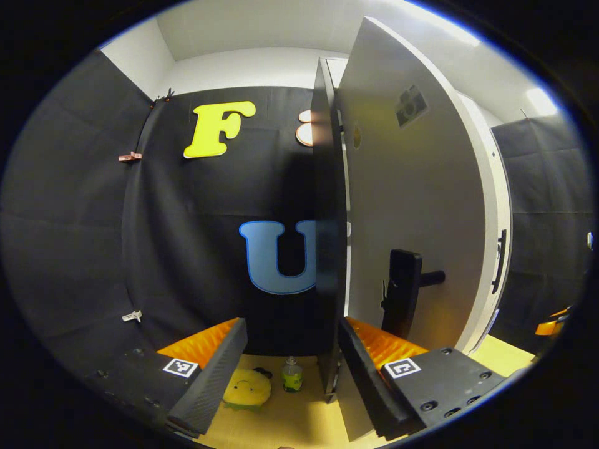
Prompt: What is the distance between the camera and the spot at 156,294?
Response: 24 inches.

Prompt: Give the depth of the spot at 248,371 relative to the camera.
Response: 19 inches.

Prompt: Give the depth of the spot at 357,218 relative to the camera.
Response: 13 inches.

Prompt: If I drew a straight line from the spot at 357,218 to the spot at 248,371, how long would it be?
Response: 26 inches.

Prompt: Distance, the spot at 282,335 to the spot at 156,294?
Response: 21 inches.

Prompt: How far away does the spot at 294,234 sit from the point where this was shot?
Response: 27 inches.

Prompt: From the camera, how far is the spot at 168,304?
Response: 24 inches.

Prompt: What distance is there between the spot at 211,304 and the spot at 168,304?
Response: 8 inches.

